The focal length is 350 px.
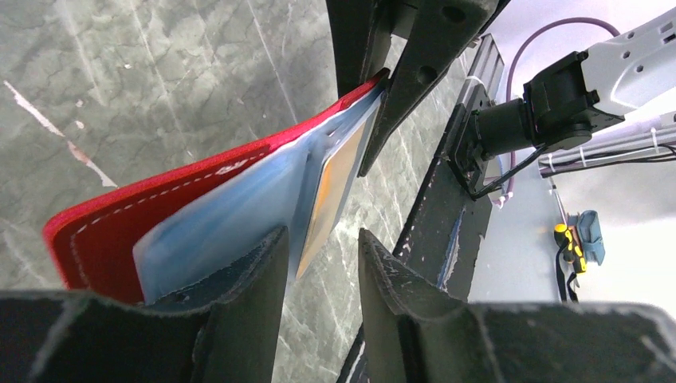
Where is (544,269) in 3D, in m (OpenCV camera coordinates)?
(0.367, 0.134, 0.603)

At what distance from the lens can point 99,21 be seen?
0.152 m

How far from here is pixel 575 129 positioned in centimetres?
35.6

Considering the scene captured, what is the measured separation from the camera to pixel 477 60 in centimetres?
55.0

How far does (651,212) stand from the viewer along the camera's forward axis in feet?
2.822

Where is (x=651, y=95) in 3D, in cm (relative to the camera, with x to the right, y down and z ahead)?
(28.9, -9.0, 31.3)

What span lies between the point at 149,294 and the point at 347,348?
0.539 feet

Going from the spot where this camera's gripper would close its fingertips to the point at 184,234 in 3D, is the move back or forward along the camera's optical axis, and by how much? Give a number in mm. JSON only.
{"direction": "back", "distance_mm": 58}

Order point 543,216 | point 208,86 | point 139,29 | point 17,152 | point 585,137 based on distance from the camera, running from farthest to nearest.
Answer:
point 543,216, point 585,137, point 208,86, point 139,29, point 17,152

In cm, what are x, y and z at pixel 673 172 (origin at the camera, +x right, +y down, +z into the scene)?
(78.2, -4.9, 79.3)

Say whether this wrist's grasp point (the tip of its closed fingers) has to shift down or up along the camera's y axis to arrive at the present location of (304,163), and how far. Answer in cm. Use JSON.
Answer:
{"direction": "up", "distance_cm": 2.8}

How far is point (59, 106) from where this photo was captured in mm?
136

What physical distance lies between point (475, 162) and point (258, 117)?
0.296 m

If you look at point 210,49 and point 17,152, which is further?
point 210,49

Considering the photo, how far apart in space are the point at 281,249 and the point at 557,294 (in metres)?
0.687

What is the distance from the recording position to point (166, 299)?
72 mm

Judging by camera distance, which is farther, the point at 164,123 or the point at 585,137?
the point at 585,137

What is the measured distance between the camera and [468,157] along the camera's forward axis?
41.0 cm

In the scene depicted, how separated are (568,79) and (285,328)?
0.368 m

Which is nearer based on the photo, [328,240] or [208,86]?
[208,86]

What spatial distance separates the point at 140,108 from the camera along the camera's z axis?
0.158m

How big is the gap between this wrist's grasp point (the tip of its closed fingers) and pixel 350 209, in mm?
105

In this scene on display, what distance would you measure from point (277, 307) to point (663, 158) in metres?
0.772

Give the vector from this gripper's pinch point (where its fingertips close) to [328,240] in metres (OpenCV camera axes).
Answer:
(0.000, 0.014, 0.081)

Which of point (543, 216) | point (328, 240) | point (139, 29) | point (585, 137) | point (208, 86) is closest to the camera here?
point (139, 29)

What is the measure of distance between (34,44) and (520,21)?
68.4 cm

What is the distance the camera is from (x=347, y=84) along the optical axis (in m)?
0.159
